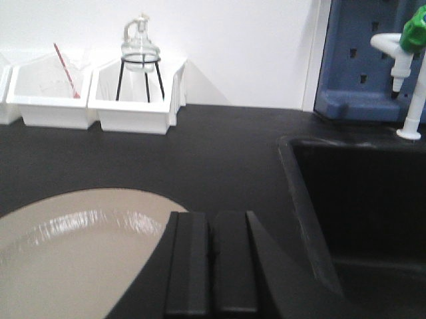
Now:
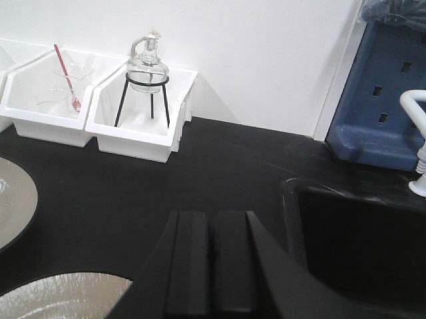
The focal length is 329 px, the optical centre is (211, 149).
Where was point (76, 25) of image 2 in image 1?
[72, 28]
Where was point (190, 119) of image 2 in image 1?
[184, 104]
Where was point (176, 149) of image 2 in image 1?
[174, 123]
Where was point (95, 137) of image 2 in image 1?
[98, 121]
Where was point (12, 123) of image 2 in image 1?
[20, 116]
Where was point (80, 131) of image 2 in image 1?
[83, 111]
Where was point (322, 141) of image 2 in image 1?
[311, 111]
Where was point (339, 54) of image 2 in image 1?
[314, 25]
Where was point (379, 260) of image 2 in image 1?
[381, 207]
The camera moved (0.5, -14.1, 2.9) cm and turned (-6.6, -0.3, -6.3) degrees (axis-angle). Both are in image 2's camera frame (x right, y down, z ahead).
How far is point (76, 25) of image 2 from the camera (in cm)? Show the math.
In image 1: (72, 28)
Lens distortion: small
Without the rotation = (72, 28) rotated by (6.6, 0.3, 6.3) degrees = (84, -32)
Parallax in y = -32 - 25 = -57 px
Pixels from centre = -32 - 149 = -181 px
Depth = (focal length * move down - pixels from centre * move ahead) / parallax = (329 * (-14.1) - (-181) * 2.9) / (-57) = (-4638.9 - (-524.9)) / (-57) = -4114 / (-57) = 72.2 cm
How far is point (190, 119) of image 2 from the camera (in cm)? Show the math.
In image 1: (184, 104)
Lens distortion: small
Without the rotation = (184, 104) rotated by (6.6, 0.3, 6.3) degrees = (192, 62)
Parallax in y = 62 - 119 = -57 px
Pixels from centre = 62 - 149 = -87 px
Depth = (focal length * move down - pixels from centre * move ahead) / parallax = (329 * (-14.1) - (-87) * 2.9) / (-57) = (-4638.9 - (-252.3)) / (-57) = -4386.6 / (-57) = 77.0 cm
